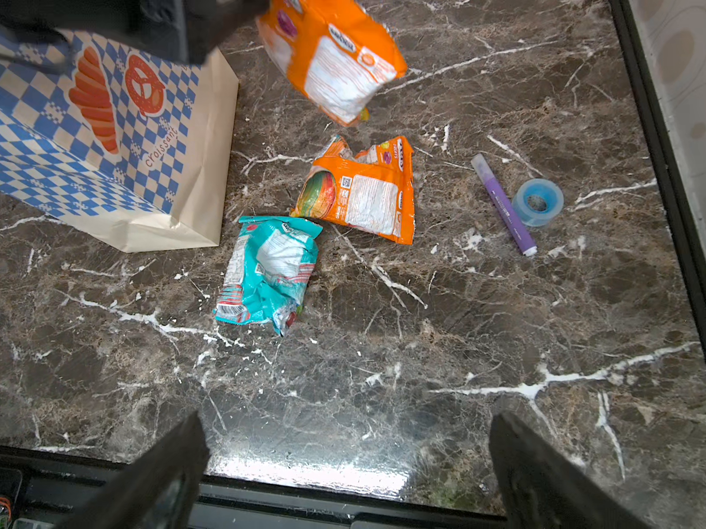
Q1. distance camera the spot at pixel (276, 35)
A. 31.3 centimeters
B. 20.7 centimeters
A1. B.

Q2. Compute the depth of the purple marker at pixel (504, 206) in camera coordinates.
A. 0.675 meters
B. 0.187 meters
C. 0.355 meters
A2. C.

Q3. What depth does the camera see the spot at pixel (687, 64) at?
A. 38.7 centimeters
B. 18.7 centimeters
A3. A.

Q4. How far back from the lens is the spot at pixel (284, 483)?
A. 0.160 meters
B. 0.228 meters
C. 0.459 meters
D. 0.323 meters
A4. D.

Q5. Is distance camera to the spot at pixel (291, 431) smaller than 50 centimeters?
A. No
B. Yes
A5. B.

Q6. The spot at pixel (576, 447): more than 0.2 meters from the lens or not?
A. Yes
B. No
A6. A.

